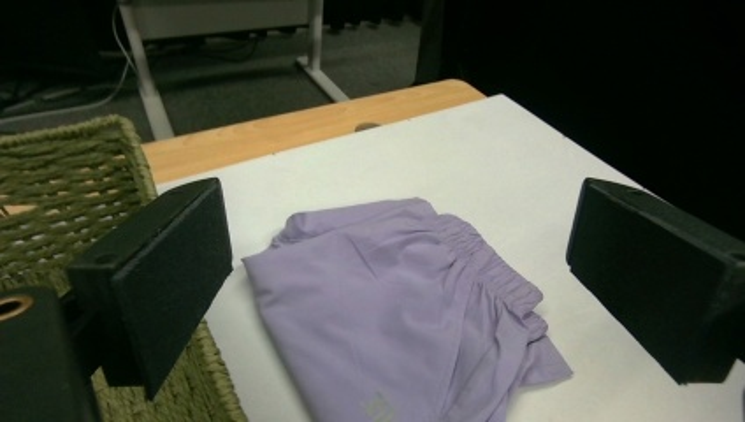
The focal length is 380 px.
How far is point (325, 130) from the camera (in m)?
0.517
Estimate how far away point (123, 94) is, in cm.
162.0
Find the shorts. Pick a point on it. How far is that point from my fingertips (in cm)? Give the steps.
Where the fingertips would meet: pixel (389, 194), depth ≈ 10.8 cm
Shorts: pixel (396, 308), depth ≈ 30.9 cm
Ahead = object depth − fingertip depth = 30.9 − 10.8 = 20.1 cm
Right of the fingertips ≈ 1.4 cm
Down from the fingertips ≈ 8.3 cm
Straight-line distance = √(ahead² + right² + down²) = √(20.1² + 1.4² + 8.3²) = 21.8 cm
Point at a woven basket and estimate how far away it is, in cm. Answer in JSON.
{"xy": [60, 185], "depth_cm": 25.7}
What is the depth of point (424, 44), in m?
1.478
